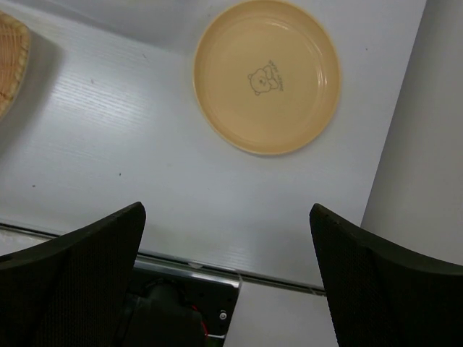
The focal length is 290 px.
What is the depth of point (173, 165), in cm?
37.7
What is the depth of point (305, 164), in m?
0.41
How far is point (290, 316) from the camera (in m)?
0.42
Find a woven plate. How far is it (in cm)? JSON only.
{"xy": [15, 36], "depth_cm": 30.1}
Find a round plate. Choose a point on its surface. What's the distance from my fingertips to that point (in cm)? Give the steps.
Where the fingertips would meet: pixel (226, 207), depth ≈ 14.9 cm
Round plate: pixel (268, 71), depth ≈ 38.5 cm
Forward = object depth - fingertip depth = 38.5 - 14.9 = 23.6 cm
Right of the fingertips ≈ 4.7 cm
Down from the fingertips ≈ -15.5 cm
Straight-line distance = √(forward² + right² + down²) = √(23.6² + 4.7² + (-15.5)²) = 28.6 cm
